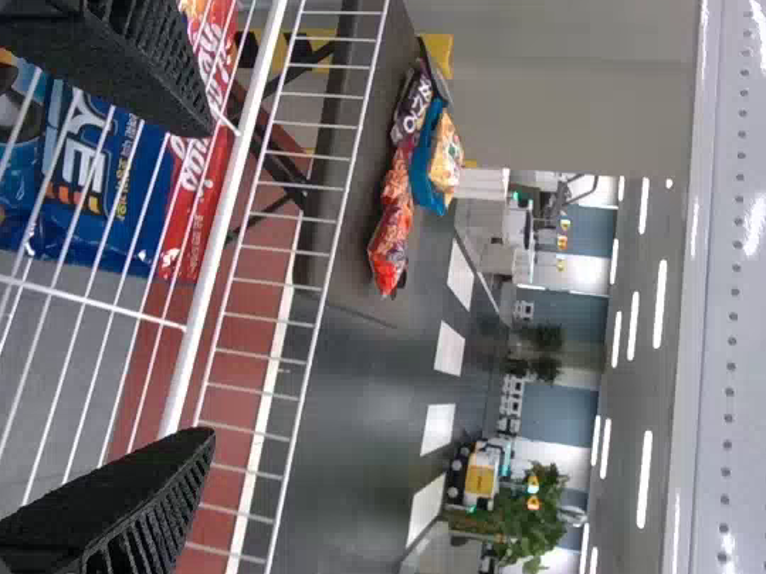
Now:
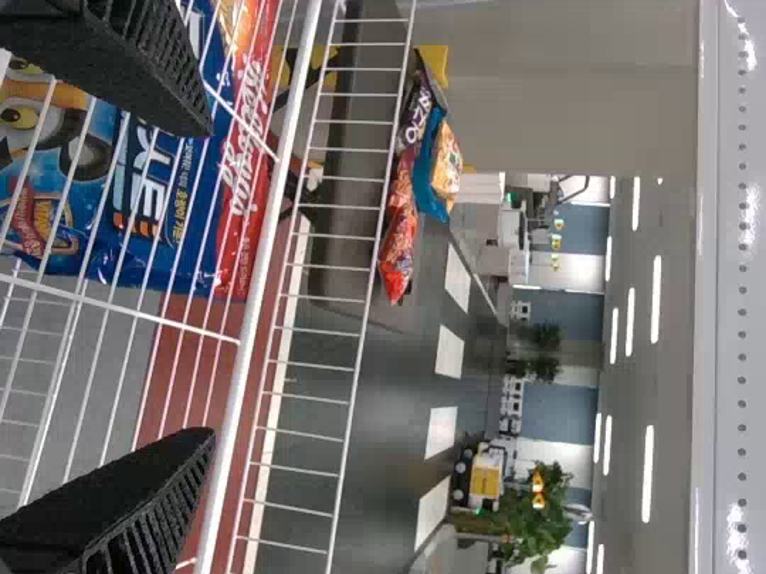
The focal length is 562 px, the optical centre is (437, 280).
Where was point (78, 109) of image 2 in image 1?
[7, 65]
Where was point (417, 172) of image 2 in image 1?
[414, 162]
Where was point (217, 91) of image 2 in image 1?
hidden
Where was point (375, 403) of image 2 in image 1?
[369, 398]
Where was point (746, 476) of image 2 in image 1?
[729, 500]
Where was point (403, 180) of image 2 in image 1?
[399, 171]
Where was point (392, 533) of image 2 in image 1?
[384, 528]
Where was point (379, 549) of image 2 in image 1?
[370, 544]
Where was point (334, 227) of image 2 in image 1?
[322, 216]
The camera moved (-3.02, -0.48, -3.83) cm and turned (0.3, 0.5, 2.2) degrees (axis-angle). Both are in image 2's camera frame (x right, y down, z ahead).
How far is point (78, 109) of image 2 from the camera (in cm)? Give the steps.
Match in image 1: (7, 65)
Lens distortion: small
With the camera's turn undone = (7, 65) rotated by (-0.3, -0.5, -2.2) degrees = (-8, 84)
Disparity in x = -8 - 78 = -86 px
Pixels from centre = -8 - 437 = -445 px
Depth = (focal length · move right - pixels from centre · move ahead) / disparity = (562 · (-3.02) - (-445) · (-3.83)) / (-86) = (-1697.24 - 1704.35) / (-86) = -3401.59 / (-86) = 39.6 cm
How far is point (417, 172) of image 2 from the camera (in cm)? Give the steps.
Match in image 1: (414, 162)
Lens distortion: small
With the camera's turn undone = (414, 162) rotated by (-0.3, -0.5, -2.2) degrees = (405, 166)
Disparity in x = 405 - 417 = -12 px
Pixels from centre = 405 - 437 = -32 px
Depth = (focal length · move right - pixels from centre · move ahead) / disparity = (562 · (-3.02) - (-32) · (-3.83)) / (-12) = (-1697.24 - 122.56) / (-12) = -1819.8 / (-12) = 151.7 cm
